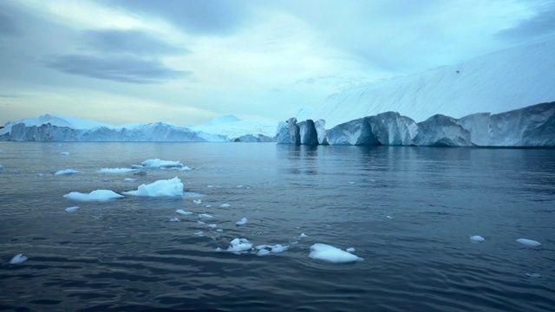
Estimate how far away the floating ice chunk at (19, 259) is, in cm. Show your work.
Edges: (9, 262), (26, 256)
Actual span ≈ 27.7 cm
Span in the image = √((26 - 9)² + (262 - 256)²) = 18 px
Focal length ≈ 370 px
Distance = focal length · actual span / span in the image = 370 · 27.7 / 18 = 569.4 cm
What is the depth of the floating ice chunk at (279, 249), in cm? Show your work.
Edges: (271, 248), (288, 248)
Actual span ≈ 26.5 cm
Span in the image = 288 - 271 = 17 px
Distance = focal length · actual span / span in the image = 370 · 26.5 / 17 = 576.8 cm
